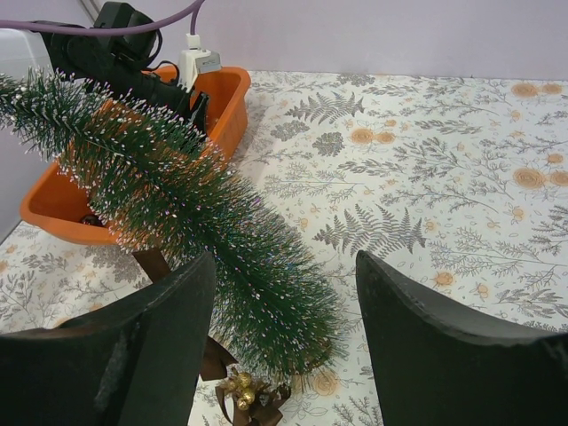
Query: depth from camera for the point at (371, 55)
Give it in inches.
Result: It's roughly 26.8 in from the lens.
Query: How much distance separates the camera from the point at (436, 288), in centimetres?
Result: Close to 43.7 cm.
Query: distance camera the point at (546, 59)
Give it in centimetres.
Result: 57.8 cm.
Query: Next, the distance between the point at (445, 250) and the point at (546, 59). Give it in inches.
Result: Looks like 15.7 in.
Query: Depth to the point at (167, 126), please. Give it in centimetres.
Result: I'd estimate 21.5 cm.
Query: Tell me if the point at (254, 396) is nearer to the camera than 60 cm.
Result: yes
